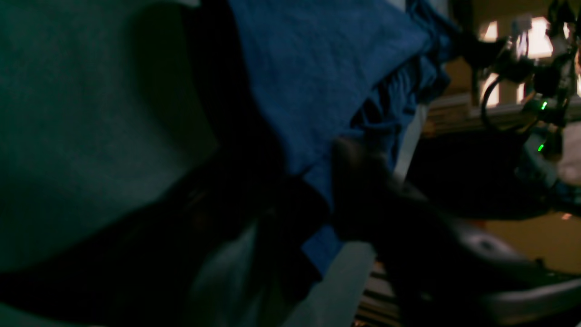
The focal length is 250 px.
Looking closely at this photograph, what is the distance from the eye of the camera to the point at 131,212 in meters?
0.09

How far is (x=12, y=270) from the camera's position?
0.07 m

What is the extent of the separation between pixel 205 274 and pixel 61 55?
9.7 cm

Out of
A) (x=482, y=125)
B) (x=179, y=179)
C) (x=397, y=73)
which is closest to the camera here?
(x=179, y=179)

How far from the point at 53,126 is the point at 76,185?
19 mm

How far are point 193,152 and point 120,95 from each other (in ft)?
0.11

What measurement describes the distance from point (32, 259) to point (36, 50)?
6.0 cm

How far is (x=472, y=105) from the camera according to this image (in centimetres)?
76.1

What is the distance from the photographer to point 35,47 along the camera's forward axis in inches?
2.76

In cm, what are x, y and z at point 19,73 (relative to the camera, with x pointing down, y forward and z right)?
(-2.6, 6.8, -7.8)

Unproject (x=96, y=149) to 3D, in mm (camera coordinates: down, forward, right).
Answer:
(-6, 81, -66)

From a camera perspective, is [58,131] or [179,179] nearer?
[58,131]

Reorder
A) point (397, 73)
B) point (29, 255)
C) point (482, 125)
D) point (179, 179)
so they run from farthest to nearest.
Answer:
1. point (482, 125)
2. point (397, 73)
3. point (179, 179)
4. point (29, 255)

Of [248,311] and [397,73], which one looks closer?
[248,311]

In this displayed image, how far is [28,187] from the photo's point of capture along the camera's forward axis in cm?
6.9

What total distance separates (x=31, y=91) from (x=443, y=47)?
0.59m

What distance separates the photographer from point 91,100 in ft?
0.27

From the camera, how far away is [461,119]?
787 mm

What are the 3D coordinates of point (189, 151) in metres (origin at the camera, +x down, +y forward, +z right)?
(-0.006, 0.107, -0.046)

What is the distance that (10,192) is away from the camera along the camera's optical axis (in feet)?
0.22

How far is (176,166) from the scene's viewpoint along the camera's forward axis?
0.10m

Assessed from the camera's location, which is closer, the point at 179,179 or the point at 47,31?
the point at 47,31

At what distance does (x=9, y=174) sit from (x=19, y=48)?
1.41 inches
